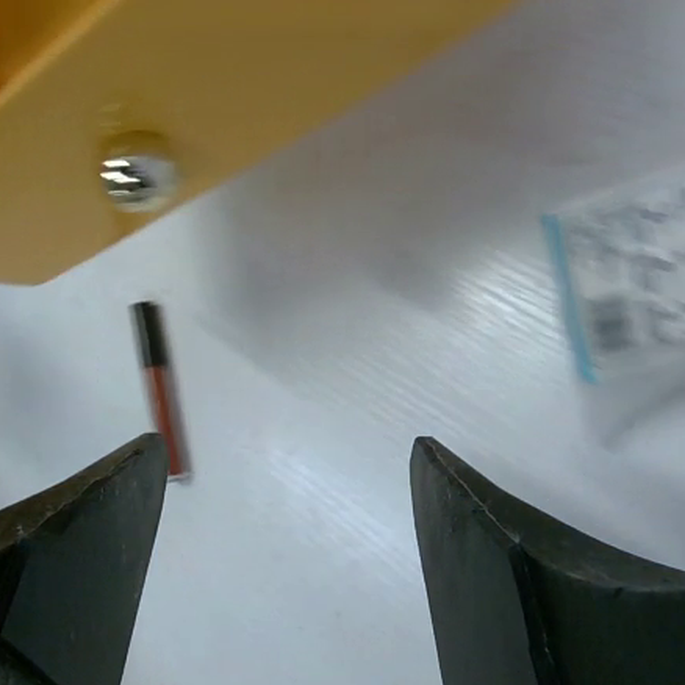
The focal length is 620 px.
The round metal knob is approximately 0.020m in width.
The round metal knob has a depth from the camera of 0.170m.
